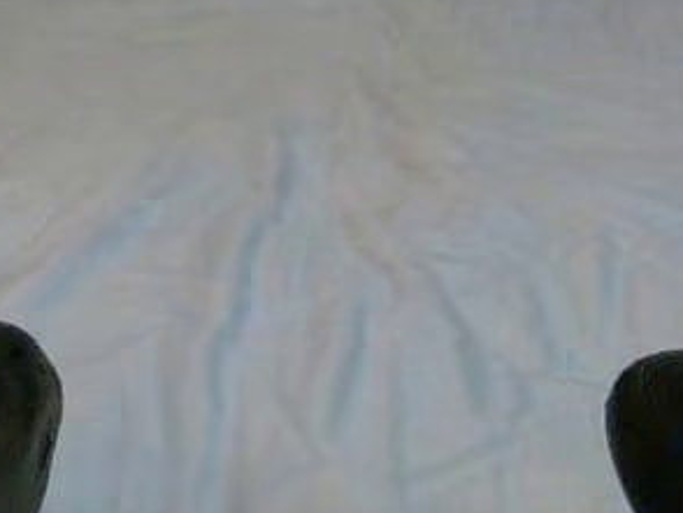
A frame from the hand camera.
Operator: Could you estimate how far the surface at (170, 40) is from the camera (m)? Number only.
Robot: 0.841
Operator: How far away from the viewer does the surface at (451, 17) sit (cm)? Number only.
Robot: 89.0
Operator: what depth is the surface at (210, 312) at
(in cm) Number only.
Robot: 44.7
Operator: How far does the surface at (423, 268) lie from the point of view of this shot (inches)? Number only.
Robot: 19.0
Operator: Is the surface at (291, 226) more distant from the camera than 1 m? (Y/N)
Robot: N
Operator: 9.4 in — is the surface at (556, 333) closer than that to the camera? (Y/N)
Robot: N
